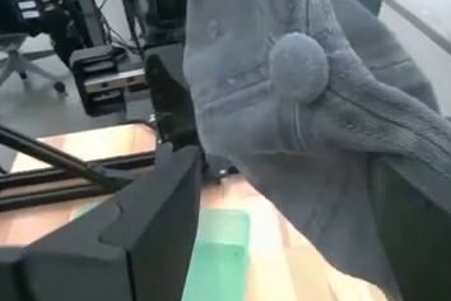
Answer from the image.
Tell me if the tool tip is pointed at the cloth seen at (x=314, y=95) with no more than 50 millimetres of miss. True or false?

True

